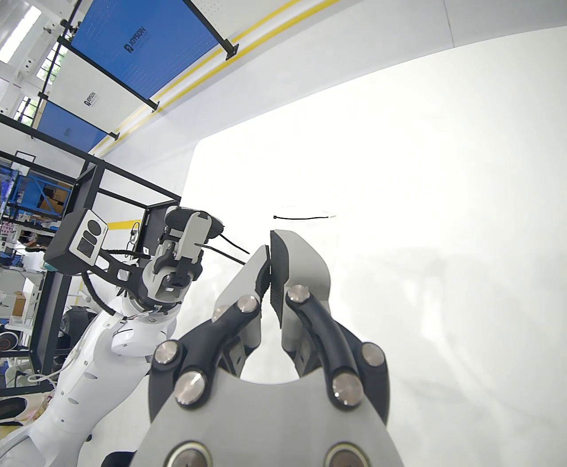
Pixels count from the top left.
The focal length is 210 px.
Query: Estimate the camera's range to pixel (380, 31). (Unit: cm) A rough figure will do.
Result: About 130 centimeters.
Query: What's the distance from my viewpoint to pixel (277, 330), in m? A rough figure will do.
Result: About 0.34 meters.
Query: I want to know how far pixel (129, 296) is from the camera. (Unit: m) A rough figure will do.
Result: About 0.28 meters.
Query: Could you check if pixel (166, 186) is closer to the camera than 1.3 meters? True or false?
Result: False.
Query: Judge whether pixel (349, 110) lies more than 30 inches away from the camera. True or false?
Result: False.
